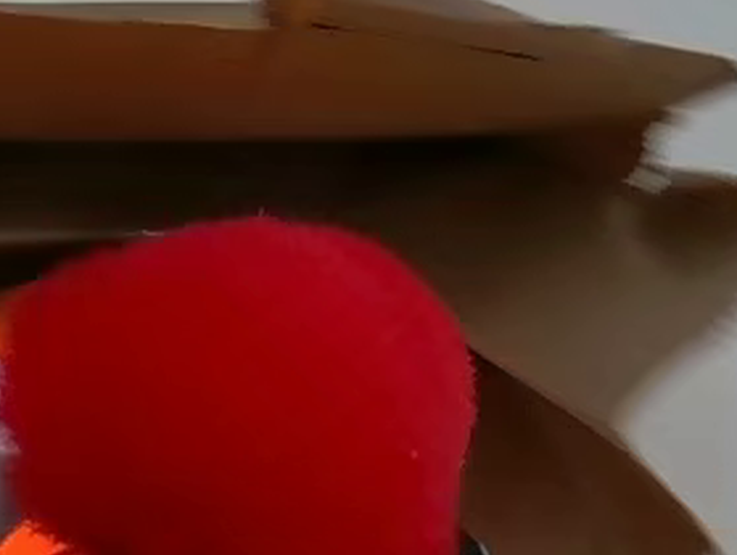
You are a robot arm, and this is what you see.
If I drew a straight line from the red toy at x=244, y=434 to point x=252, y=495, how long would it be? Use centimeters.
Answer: 0.4 centimeters.
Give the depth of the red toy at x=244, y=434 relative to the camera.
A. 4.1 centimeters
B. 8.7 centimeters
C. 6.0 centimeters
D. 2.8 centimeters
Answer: C
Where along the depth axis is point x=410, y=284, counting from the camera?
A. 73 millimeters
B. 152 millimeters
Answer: A
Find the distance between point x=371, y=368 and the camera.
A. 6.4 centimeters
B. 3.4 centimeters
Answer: A
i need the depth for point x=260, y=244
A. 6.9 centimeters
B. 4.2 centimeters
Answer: A
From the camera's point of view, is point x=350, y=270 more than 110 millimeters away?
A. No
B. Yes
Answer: A
